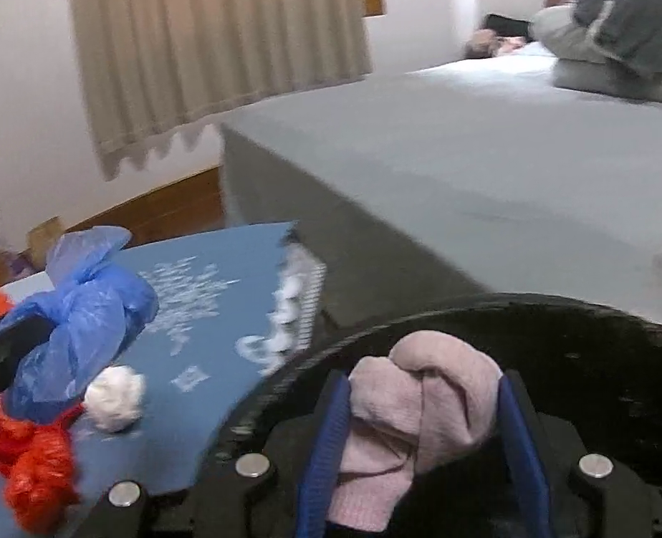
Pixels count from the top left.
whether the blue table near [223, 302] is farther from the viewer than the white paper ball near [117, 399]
yes

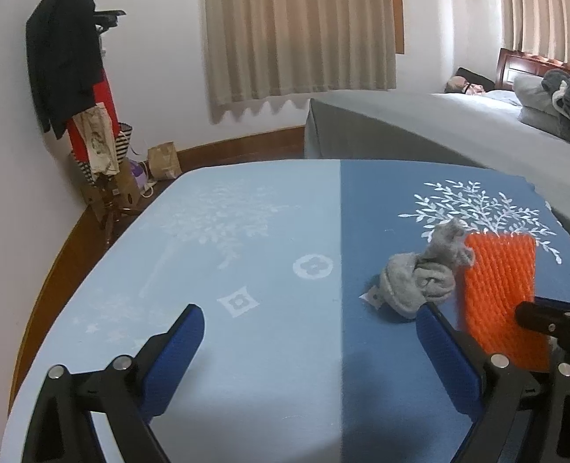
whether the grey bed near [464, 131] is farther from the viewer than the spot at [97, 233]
no

